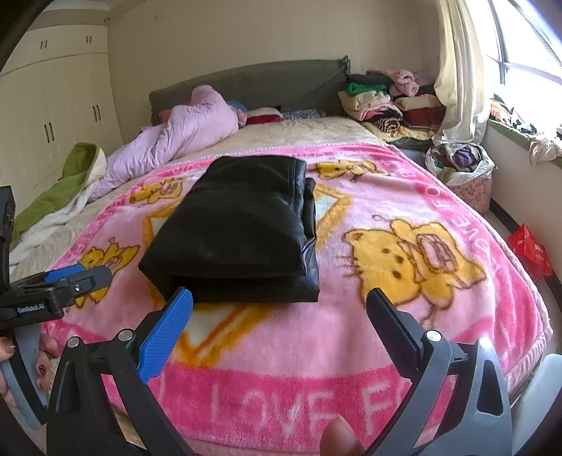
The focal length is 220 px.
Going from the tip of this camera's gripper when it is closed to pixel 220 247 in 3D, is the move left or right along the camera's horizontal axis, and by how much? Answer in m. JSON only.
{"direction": "left", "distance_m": 0.062}

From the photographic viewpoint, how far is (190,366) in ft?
0.614

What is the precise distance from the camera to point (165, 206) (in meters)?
0.507

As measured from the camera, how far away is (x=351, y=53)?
1.604 m

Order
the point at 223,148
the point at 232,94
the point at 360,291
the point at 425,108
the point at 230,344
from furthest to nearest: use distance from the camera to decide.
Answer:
the point at 232,94
the point at 425,108
the point at 223,148
the point at 360,291
the point at 230,344

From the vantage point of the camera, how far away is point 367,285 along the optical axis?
24.1 cm

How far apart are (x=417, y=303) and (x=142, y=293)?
0.374 metres

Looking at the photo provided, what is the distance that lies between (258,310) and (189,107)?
1233 mm

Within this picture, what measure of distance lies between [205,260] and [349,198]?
32.7 cm

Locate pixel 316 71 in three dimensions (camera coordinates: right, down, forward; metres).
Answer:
(0.357, -1.517, 1.634)

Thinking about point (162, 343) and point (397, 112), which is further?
point (397, 112)

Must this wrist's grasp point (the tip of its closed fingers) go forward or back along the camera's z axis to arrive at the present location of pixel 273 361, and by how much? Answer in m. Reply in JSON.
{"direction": "forward", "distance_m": 0.060}

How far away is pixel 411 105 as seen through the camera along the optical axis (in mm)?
1249

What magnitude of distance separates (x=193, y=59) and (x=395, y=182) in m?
2.474

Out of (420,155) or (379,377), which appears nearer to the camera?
(379,377)

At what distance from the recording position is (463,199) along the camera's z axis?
103.1cm

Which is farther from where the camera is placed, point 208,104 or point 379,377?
point 208,104

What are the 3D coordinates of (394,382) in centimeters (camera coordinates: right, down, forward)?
(11.1, 14.7, 14.6)

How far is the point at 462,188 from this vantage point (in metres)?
1.004

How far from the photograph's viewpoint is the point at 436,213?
1.140 ft

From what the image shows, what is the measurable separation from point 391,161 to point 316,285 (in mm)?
574

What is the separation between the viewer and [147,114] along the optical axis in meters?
2.025

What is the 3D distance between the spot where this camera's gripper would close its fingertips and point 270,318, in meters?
0.120

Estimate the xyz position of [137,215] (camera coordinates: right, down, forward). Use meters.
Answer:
(-0.377, -0.040, 0.486)

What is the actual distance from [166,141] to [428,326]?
1.177 m

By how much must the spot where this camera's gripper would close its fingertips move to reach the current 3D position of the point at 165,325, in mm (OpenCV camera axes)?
(-51, 5, -51)

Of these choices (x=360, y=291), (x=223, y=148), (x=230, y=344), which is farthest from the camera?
(x=223, y=148)
